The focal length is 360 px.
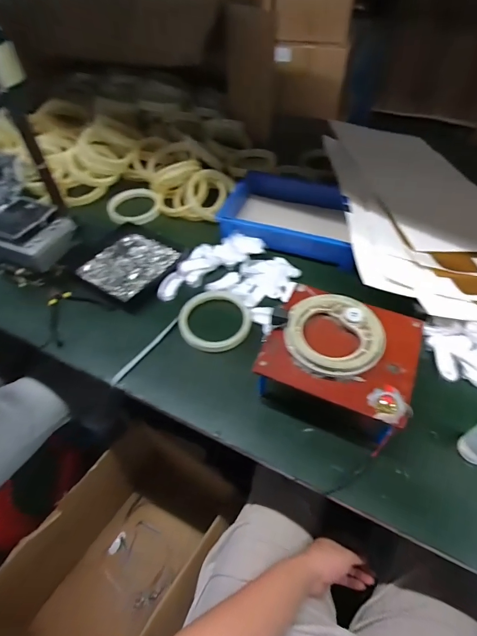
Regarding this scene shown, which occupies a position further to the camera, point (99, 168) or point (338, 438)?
point (99, 168)

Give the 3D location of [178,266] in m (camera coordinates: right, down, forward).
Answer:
(-0.120, -0.103, 0.718)

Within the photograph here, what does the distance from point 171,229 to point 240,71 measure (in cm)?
49.5

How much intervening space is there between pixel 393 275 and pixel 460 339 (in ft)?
0.489

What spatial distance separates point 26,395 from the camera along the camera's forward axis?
0.776 m

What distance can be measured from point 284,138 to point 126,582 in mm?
1321

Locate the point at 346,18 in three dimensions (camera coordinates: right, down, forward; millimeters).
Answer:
(452, -1254, 1501)

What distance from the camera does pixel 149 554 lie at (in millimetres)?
1032

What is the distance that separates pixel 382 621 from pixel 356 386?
406 millimetres

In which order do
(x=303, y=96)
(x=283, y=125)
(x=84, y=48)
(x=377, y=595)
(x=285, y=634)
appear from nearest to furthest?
(x=285, y=634) < (x=377, y=595) < (x=283, y=125) < (x=84, y=48) < (x=303, y=96)

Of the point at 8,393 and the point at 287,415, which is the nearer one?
the point at 287,415

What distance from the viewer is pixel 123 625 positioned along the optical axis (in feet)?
3.037

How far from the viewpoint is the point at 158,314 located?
0.689 meters

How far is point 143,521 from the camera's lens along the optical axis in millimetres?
1086

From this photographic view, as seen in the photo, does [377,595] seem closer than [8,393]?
Yes

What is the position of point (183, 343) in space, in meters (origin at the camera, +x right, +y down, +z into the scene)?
(-0.096, 0.044, 0.621)

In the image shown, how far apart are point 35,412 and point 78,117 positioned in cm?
86.7

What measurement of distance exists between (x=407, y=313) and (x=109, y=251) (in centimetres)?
60.7

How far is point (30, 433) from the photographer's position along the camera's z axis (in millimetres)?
753

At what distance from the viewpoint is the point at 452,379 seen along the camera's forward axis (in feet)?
1.813

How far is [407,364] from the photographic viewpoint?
0.484m

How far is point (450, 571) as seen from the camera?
0.566m

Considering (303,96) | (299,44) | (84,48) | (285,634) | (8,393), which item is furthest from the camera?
(303,96)
